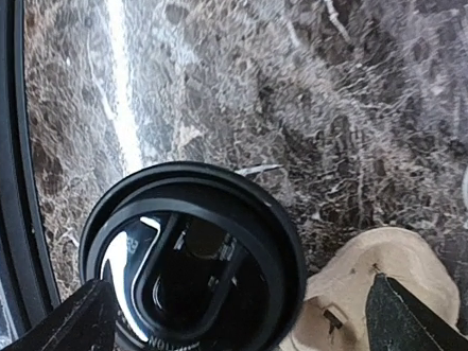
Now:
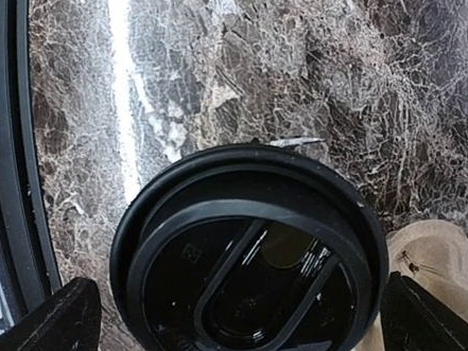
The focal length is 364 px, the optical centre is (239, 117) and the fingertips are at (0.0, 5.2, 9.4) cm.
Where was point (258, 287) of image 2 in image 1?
[187, 275]
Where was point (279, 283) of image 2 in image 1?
[204, 272]
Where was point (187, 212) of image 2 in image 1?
[123, 211]
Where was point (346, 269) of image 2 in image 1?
[250, 254]
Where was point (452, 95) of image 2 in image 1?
[404, 112]
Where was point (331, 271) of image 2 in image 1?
[242, 258]
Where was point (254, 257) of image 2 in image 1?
[180, 248]
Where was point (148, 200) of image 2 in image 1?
[103, 209]
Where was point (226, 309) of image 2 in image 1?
[162, 293]
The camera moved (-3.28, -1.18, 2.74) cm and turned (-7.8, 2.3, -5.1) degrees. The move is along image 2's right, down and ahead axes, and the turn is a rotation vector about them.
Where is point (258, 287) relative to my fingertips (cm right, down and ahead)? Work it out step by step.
In image 1: (187, 275)
Lens distortion: too large to triangulate
Estimated depth ≈ 9.3 cm
Right of the camera ≈ 0.5 cm
Down from the camera ≈ 4.7 cm
Offset = (right, down, depth) − fingertips = (0.5, 4.7, 9.3) − (0.0, 5.2, 9.4) = (0.5, -0.5, -0.1) cm
Between the fingers? yes
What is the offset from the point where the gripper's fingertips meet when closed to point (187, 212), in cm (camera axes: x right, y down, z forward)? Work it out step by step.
In image 1: (123, 211)
Lens distortion: too large to triangulate
Estimated depth ≈ 8.9 cm
Right of the camera = (x − centre x) × depth / focal length = (187 − 239) × 8.9 / 364 = -1.3 cm
Down from the camera = (y − centre y) × depth / focal length = (212 − 117) × 8.9 / 364 = 2.3 cm
Offset = (right, down, depth) − fingertips = (-1.3, 2.3, 8.9) − (0.0, 5.2, 9.4) = (-1.3, -2.9, -0.5) cm
Between the fingers? no
